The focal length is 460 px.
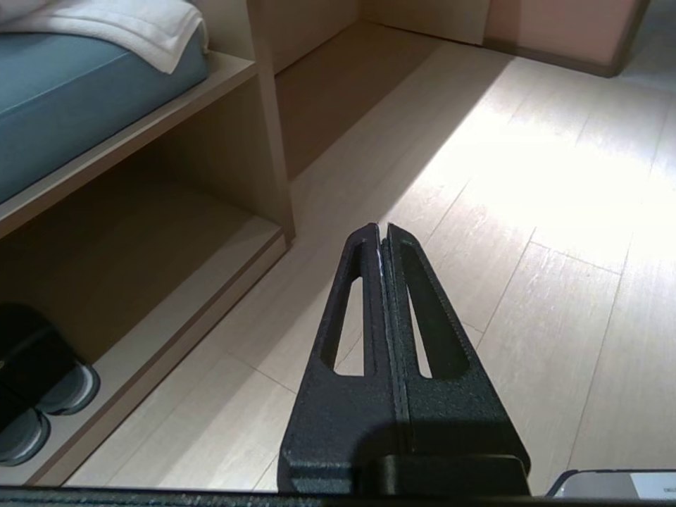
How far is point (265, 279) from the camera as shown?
38.44 inches

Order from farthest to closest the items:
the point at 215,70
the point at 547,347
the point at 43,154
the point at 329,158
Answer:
the point at 329,158, the point at 547,347, the point at 215,70, the point at 43,154

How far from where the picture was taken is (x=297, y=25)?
5.177ft

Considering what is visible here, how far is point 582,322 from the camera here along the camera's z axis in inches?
34.91

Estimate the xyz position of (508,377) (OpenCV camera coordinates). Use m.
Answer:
(0.306, 0.222, 0.813)

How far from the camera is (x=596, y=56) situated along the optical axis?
152.7 centimetres

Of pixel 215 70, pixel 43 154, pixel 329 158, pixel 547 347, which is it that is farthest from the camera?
pixel 329 158

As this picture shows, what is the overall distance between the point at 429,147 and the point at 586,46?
29.11 inches

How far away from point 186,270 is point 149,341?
0.160 m

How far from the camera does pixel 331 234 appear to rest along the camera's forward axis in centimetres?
106.5

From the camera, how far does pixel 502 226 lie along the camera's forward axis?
1071 mm

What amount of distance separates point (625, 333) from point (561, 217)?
0.326 metres

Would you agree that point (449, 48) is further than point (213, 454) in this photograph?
Yes

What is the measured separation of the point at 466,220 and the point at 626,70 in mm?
1021

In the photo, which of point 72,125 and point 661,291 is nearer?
point 72,125

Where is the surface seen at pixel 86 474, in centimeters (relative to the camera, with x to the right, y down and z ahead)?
(-39.7, 35.1, 71.3)

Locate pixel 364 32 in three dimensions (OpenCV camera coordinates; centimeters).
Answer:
(10.5, -87.2, 180.3)

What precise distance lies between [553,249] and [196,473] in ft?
2.785

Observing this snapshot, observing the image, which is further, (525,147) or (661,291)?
(525,147)

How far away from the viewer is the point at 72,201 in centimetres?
101.4

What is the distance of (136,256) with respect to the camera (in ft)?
3.045

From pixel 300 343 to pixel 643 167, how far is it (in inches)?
40.58

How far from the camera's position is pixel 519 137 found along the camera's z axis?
1313mm
